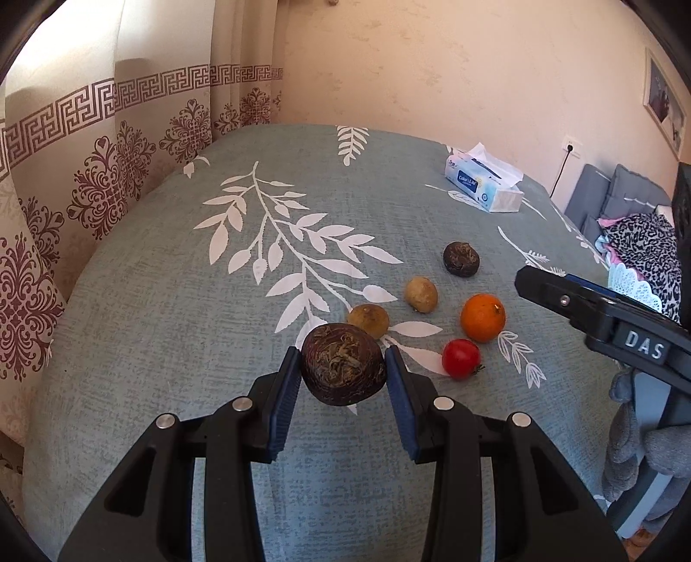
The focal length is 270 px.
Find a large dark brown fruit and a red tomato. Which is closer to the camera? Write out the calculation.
Large dark brown fruit: pixel (344, 369), depth ≈ 10.7 cm
Red tomato: pixel (461, 354), depth ≈ 16.4 cm
Comparison: 10.7 < 16.4
Closer: large dark brown fruit
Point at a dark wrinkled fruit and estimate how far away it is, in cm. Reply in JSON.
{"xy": [461, 260], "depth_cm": 24.1}
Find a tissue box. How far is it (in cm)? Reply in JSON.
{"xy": [469, 174], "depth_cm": 37.2}
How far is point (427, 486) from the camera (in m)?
0.116
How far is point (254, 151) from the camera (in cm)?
39.7
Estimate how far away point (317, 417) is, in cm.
14.3
